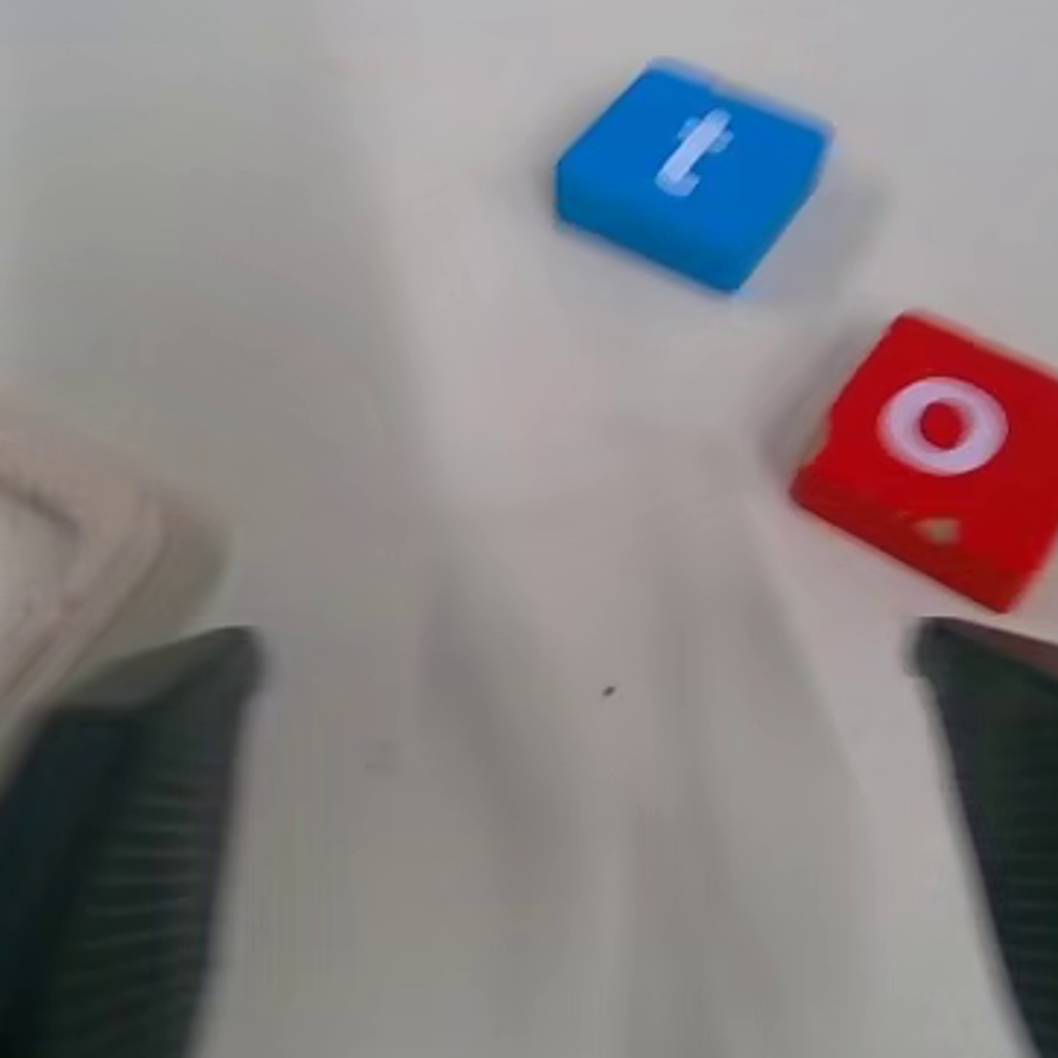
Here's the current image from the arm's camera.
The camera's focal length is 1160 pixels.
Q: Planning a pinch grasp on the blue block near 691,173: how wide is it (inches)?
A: I'd say 1.3 in.
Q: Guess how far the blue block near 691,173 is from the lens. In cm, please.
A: Maybe 16.7 cm.
